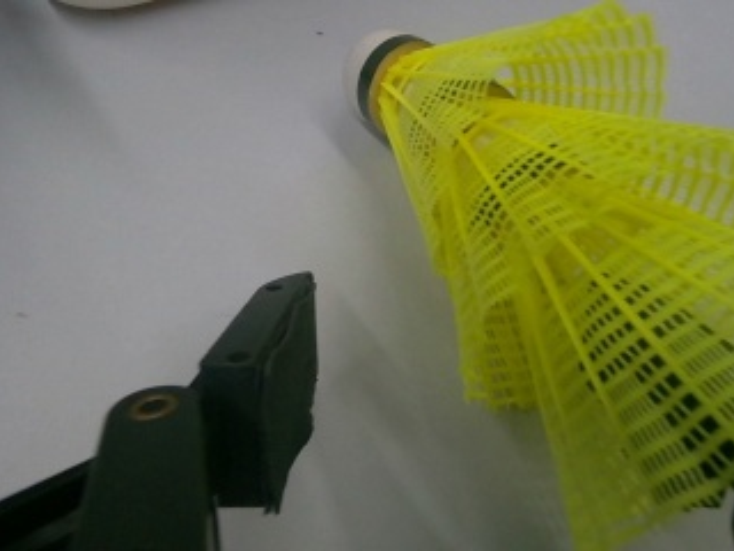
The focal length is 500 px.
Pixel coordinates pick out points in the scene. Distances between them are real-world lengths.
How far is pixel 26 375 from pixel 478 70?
4.47 inches

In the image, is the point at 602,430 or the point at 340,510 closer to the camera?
the point at 602,430

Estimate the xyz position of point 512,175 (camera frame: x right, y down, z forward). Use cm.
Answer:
(2.2, -1.5, 7.3)

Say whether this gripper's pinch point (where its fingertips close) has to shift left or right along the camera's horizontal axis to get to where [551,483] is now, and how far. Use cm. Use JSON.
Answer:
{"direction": "right", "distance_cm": 1.9}

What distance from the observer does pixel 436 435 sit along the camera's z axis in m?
0.103

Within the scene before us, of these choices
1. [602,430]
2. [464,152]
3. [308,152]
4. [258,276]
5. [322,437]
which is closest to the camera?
[602,430]

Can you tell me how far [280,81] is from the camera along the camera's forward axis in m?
0.162

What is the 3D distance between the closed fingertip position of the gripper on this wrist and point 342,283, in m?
0.027

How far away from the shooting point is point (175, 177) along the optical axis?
0.466 feet

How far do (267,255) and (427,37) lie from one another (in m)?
0.101

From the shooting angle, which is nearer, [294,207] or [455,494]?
[455,494]

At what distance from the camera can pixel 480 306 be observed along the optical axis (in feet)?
0.262

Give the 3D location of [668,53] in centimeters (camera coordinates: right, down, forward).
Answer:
(10.6, -7.8, 16.5)

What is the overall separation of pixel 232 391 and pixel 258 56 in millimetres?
138

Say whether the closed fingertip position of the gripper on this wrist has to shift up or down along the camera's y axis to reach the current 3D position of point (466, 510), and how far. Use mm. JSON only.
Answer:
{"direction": "down", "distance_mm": 39}

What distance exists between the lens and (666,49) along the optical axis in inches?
6.54

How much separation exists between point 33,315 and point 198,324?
0.126 ft

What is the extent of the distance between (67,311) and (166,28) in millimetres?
109

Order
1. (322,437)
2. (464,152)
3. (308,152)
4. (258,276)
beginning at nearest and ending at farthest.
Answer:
1. (464,152)
2. (322,437)
3. (258,276)
4. (308,152)

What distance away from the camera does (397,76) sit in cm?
10.9

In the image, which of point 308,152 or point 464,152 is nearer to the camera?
point 464,152

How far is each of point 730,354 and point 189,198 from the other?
0.127m

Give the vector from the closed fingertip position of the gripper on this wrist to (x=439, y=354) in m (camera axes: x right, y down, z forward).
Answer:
(-0.002, 0.011, 0.001)

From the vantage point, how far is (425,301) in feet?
0.390

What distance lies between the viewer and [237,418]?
6.4 centimetres

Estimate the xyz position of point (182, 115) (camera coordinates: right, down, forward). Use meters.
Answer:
(-0.055, -0.048, 0.155)

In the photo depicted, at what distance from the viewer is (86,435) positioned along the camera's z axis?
0.106 metres
